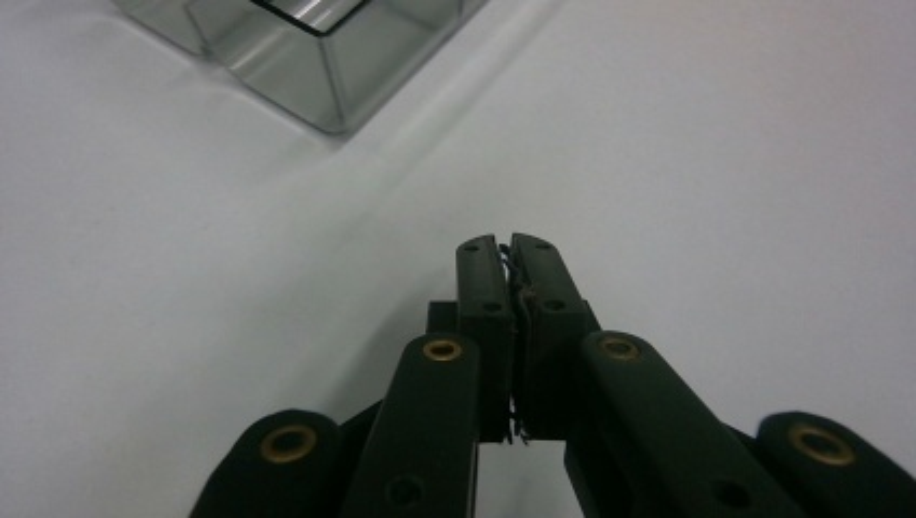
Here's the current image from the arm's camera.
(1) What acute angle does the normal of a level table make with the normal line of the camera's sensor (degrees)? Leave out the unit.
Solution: 24
